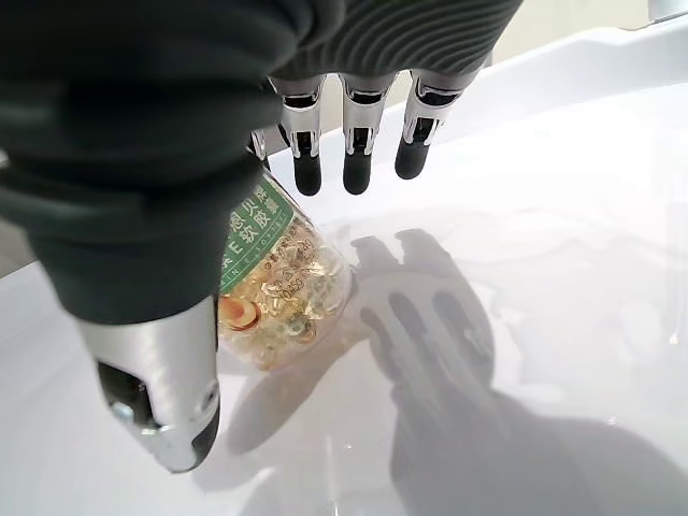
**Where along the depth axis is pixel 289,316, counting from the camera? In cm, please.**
approx. 11.7 centimetres

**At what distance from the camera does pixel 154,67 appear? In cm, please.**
approx. 4.3 centimetres

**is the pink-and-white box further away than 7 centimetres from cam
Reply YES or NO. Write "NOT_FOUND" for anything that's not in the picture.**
NOT_FOUND

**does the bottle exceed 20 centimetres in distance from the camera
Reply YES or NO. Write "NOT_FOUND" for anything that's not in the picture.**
NO

